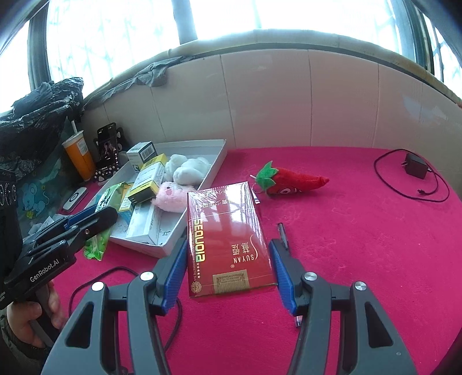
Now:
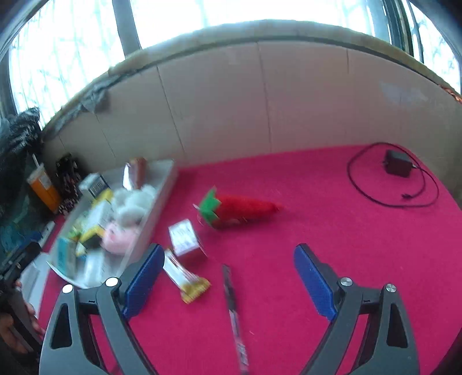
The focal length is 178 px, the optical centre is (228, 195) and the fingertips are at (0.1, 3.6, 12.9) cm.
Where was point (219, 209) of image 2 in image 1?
[277, 176]
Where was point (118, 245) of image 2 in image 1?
[174, 201]
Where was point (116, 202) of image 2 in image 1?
[171, 165]
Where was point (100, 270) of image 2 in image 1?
[147, 225]
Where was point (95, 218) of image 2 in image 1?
[148, 176]
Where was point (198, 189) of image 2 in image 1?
[248, 166]
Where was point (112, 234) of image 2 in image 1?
[168, 190]
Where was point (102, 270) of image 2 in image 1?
[149, 225]
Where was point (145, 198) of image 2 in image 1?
[201, 164]
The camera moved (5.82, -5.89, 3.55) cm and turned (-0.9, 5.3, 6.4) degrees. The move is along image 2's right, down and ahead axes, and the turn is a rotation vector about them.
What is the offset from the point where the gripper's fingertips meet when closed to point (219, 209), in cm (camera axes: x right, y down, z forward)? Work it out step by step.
Same point in image 1: (277, 176)
Lens distortion: small
Corrected for the turn = (277, 176) rotated by (0.9, -5.3, -6.4) degrees = (257, 169)
Disparity in y = 169 − 209 = -40 px
Pixels from centre = 169 − 195 = -26 px
Depth = (focal length × move down − pixels from centre × move ahead) ÷ disparity = (178 × (-5.89) − (-26) × 3.55) ÷ (-40) = (-1048.42 − (-92.3)) ÷ (-40) = -956.12 ÷ (-40) = 23.9 cm
Right of the camera = (x − centre x) × depth ÷ focal length = (219 − 228) × 23.9 ÷ 178 = -1.2 cm
Down from the camera = (y − centre y) × depth ÷ focal length = (209 − 195) × 23.9 ÷ 178 = 1.9 cm
Offset = (right, down, depth) − fingertips = (-1.2, 1.9, 23.9) − (0.1, 3.6, 12.9) = (-1.3, -1.7, 11.0) cm
Between the fingers? no
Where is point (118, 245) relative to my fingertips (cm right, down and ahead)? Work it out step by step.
Same point in image 1: (174, 201)
Lens distortion: too large to triangulate
Depth by eye ≈ 22.3 cm
Right of the camera ≈ -16.6 cm
Down from the camera ≈ 7.6 cm
Offset = (right, down, depth) − fingertips = (-16.6, 7.6, 22.3) − (0.1, 3.6, 12.9) = (-16.7, 4.0, 9.4) cm
Between the fingers? no
